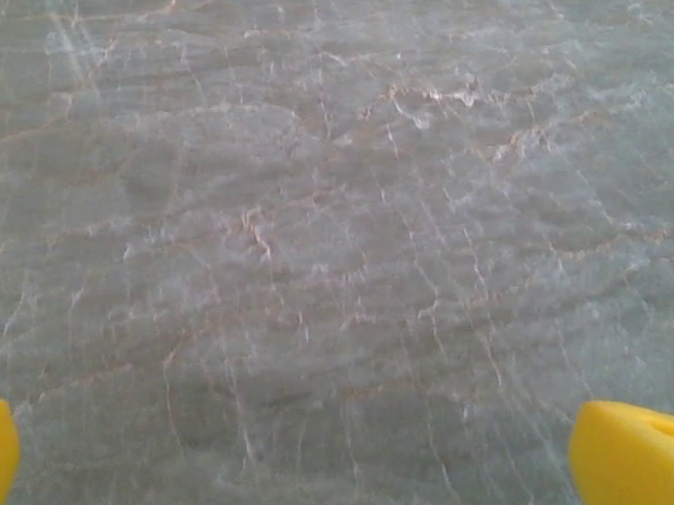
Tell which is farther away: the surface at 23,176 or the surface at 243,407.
The surface at 23,176
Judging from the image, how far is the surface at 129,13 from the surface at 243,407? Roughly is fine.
Approx. 22 centimeters
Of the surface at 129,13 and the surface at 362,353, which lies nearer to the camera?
The surface at 362,353
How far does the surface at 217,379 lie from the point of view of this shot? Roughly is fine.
Approx. 16 centimeters
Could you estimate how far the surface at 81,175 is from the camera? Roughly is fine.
Approx. 21 centimeters
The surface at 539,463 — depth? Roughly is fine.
Approx. 15 centimeters
